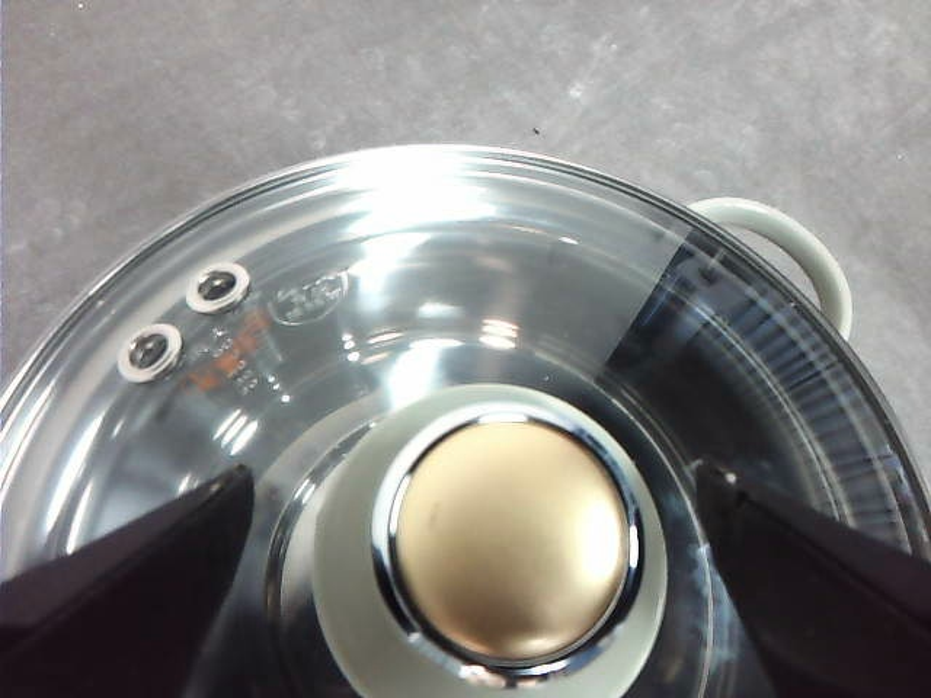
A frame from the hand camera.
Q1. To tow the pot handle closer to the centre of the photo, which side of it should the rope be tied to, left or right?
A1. Left

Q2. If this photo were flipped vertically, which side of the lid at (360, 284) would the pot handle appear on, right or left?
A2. Right

